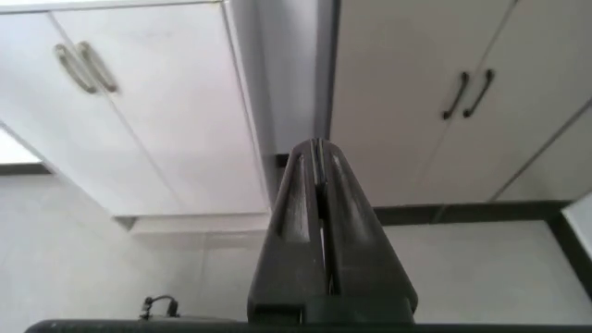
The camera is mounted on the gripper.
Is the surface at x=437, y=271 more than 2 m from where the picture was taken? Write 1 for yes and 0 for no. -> 0
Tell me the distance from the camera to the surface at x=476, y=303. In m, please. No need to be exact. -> 1.01 m.
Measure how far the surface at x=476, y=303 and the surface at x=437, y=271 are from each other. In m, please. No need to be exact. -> 0.16 m.
